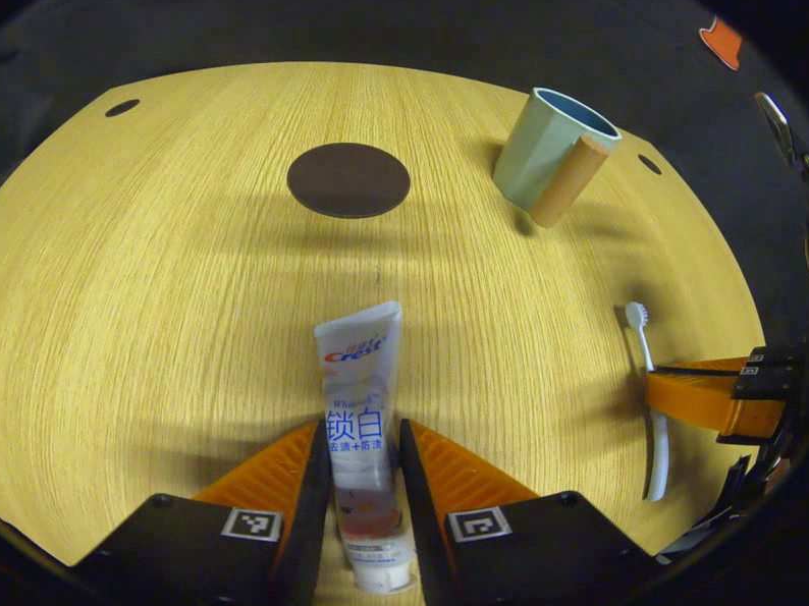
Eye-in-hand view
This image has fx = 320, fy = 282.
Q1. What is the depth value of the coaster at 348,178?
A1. Approx. 22.5 centimetres

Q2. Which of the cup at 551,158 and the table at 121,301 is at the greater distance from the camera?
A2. The cup

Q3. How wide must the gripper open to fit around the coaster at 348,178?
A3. Approx. 9.1 centimetres

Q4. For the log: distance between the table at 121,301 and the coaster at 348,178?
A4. Approx. 18.4 centimetres

